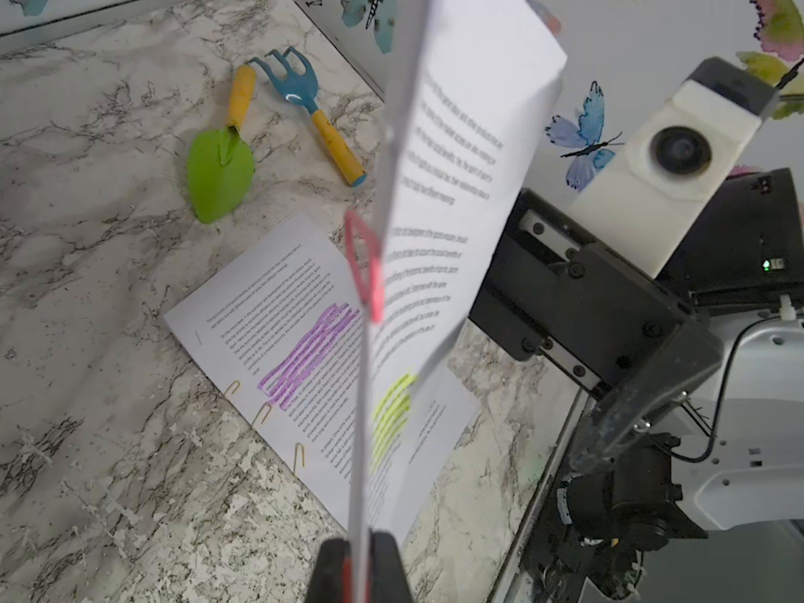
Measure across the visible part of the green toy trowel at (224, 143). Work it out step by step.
Physical size ≈ 6.0 cm
Endpoints: (192, 143), (248, 144)
Size in pixels = √((248 - 192)² + (144 - 143)²) = 56 px
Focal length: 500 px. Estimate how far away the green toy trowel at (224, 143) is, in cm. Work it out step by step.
Distance = focal length × physical size / size in pixels = 500 × 6.0 / 56 = 53.6 cm
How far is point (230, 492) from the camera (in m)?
0.42
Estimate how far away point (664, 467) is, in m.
0.45
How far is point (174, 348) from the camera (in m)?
0.45
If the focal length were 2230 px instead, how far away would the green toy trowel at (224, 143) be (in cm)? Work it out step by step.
Distance = focal length × physical size / size in pixels = 2230 × 6.0 / 56 = 238.9 cm
